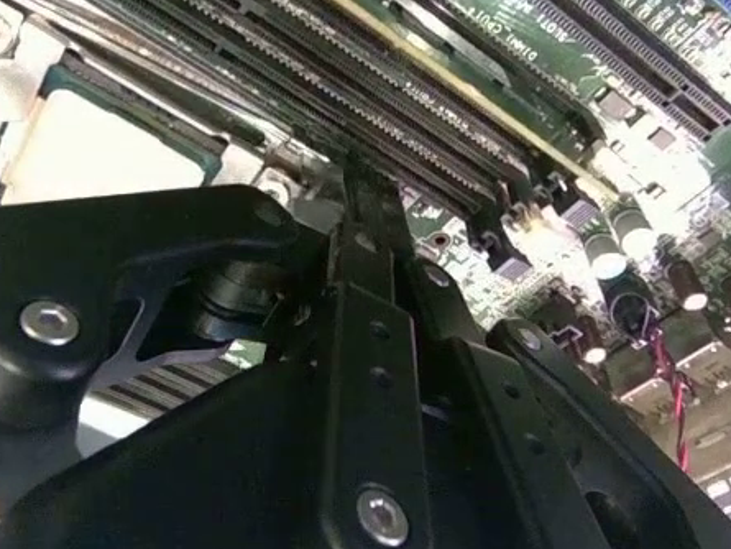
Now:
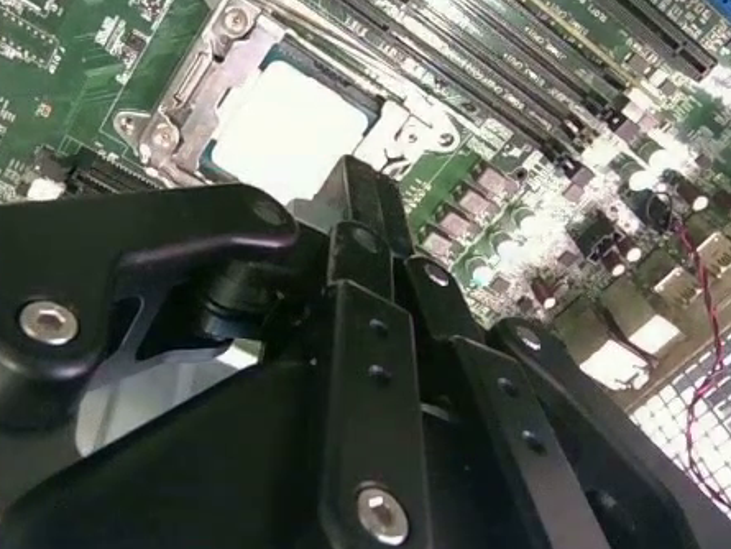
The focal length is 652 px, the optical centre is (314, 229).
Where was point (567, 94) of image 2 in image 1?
[501, 145]
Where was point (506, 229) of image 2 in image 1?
hidden
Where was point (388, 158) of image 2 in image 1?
hidden
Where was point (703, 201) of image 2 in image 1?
[701, 299]
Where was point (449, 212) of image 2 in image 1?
hidden
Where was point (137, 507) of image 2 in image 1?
on the gripper
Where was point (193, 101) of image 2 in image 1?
out of view
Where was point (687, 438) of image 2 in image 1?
out of view
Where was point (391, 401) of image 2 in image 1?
on the gripper
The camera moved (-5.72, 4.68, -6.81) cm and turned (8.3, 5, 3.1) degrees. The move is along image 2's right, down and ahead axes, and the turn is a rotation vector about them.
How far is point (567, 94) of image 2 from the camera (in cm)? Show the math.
Match in image 1: (501, 145)
Lens distortion: small
With the camera's turn undone = (501, 145) rotated by (-8.3, -5, -3.1) degrees = (437, 233)
Disparity in y = 233 - 94 = 139 px
Pixels from centre = 233 - 229 = 4 px
Depth = (focal length × move down - pixels from centre × move ahead) / disparity = (652 × 4.68 - 4 × (-6.81)) / 139 = (3051.36 - (-27.24)) / 139 = 3078.6 / 139 = 22.1 cm
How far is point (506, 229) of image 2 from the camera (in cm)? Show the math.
Match in image 1: hidden, so can't triangulate
Estimated depth ≈ 24.9 cm
